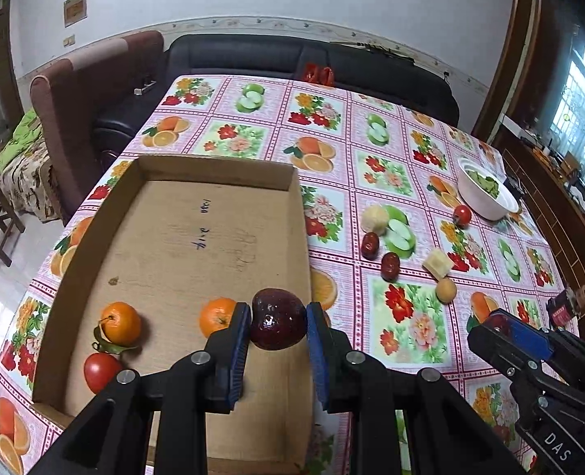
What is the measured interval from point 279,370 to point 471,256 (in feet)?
1.02

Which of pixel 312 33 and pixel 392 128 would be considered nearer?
pixel 392 128

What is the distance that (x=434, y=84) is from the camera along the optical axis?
1159 millimetres

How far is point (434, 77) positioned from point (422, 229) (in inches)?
58.47

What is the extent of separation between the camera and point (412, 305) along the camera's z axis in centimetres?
23.8

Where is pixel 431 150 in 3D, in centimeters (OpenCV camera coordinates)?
(29.4, -18.4, 45.0)

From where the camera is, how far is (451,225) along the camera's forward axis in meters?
0.33

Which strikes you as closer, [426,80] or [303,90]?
[303,90]

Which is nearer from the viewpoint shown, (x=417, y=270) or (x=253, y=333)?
(x=253, y=333)

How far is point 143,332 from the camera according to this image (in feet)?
0.56

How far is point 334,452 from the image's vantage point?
13.8 centimetres

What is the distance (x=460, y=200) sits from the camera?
38.4 cm

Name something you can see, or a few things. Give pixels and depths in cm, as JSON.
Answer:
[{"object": "cardboard box", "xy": [192, 239], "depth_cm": 23.8}, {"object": "small round yellow fruit", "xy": [446, 290], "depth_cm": 23.4}, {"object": "dark red plum", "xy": [278, 319], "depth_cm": 10.9}, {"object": "white bowl", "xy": [488, 196], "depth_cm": 31.3}, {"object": "tomato", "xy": [101, 372], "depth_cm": 11.7}]

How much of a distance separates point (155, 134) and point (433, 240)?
1.483 ft

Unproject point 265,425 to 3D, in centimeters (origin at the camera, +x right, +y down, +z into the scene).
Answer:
(-1.7, 13.6, 14.5)

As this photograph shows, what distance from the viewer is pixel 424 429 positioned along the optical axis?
0.05 metres

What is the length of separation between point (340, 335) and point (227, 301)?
0.10 m

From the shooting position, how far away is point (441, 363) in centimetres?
19.6
